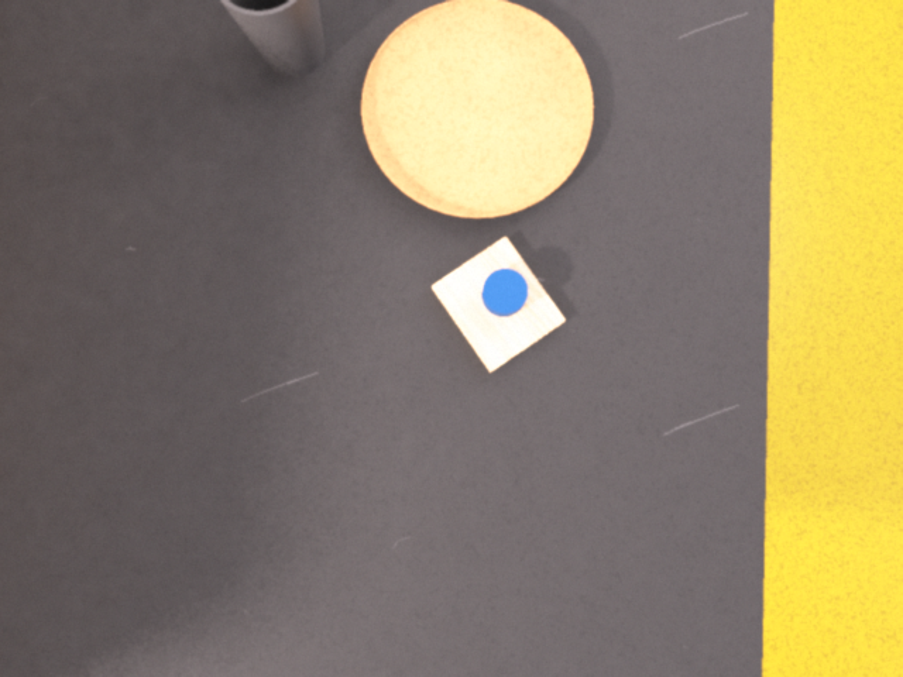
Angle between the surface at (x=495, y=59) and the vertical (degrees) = 90
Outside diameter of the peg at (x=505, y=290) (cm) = 3
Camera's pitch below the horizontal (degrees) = 82
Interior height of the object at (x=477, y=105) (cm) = 1
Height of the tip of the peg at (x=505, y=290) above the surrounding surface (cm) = 2
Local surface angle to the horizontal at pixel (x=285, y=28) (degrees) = 84
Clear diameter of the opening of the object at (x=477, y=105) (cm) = 18
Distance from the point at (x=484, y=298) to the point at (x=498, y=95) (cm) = 17
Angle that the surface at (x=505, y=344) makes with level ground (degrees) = 0
